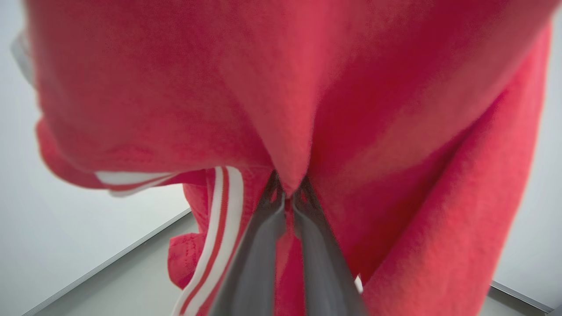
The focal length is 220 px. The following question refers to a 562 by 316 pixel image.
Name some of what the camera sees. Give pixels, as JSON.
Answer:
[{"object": "red jersey", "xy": [307, 87]}]

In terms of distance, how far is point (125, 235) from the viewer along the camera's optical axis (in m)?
0.535

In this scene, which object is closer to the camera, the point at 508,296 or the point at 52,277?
the point at 52,277

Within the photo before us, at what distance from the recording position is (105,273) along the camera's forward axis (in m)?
0.561

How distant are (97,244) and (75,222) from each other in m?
0.086

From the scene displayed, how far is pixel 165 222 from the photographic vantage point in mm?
619

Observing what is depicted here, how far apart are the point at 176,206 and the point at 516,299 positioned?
94.4cm

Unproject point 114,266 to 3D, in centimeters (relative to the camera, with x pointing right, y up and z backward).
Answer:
(-46.1, -30.4, -58.1)

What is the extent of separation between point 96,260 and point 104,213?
0.430 feet

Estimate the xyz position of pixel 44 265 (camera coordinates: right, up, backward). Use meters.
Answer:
(-0.488, -0.223, -0.414)

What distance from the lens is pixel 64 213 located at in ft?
1.352

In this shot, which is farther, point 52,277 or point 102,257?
point 102,257

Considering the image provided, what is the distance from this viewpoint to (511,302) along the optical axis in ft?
1.685

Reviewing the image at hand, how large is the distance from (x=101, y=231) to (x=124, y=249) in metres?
0.095

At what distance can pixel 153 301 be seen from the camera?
51.3 centimetres

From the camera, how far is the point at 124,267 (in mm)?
582

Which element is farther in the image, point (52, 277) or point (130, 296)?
point (130, 296)

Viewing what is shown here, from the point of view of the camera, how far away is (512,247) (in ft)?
1.459
